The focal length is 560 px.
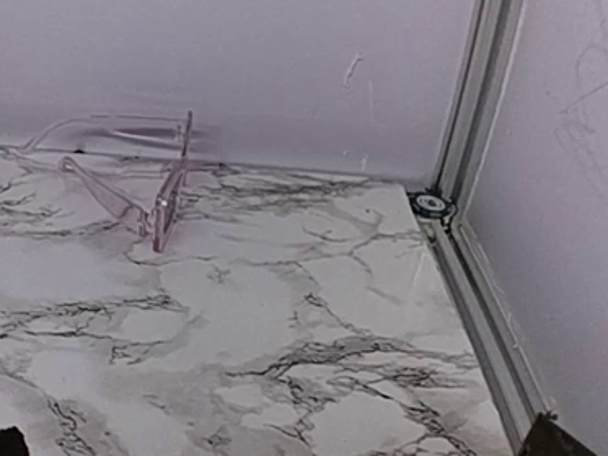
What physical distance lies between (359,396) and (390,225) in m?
0.173

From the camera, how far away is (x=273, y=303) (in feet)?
1.082

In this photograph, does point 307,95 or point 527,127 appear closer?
point 527,127

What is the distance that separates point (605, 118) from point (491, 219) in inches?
6.47

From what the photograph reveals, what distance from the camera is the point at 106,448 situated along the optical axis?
22.8 cm

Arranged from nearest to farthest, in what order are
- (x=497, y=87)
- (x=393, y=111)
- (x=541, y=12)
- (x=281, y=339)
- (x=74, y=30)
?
1. (x=281, y=339)
2. (x=541, y=12)
3. (x=74, y=30)
4. (x=497, y=87)
5. (x=393, y=111)

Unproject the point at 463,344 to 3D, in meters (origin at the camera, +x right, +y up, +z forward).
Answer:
(0.095, -0.069, 0.321)

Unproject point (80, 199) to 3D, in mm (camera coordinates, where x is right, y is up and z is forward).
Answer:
(-164, 20, 392)

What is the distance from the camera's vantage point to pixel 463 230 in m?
0.483

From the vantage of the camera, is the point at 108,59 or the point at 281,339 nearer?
the point at 281,339

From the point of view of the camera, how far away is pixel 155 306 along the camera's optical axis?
311mm

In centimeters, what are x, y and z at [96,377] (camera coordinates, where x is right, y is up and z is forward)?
(-10.2, -7.5, 26.1)

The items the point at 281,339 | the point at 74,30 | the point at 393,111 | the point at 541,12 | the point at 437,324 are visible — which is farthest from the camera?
the point at 393,111

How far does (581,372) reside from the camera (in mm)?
314

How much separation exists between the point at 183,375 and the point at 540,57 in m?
0.340

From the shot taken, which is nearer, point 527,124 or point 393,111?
point 527,124

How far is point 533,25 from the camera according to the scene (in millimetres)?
404

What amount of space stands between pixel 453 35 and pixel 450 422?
12.95 inches

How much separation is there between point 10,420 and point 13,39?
0.342m

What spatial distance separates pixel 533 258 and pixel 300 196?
0.608ft

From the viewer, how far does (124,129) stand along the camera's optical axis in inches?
18.60

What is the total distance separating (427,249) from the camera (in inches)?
15.78

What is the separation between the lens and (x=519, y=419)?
285 millimetres
